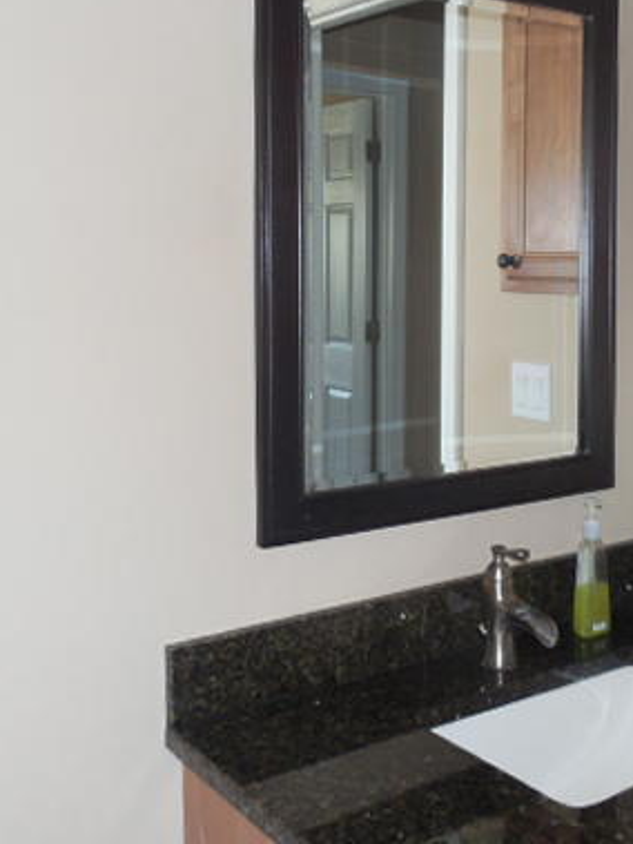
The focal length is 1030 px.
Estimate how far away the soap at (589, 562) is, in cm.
166.5
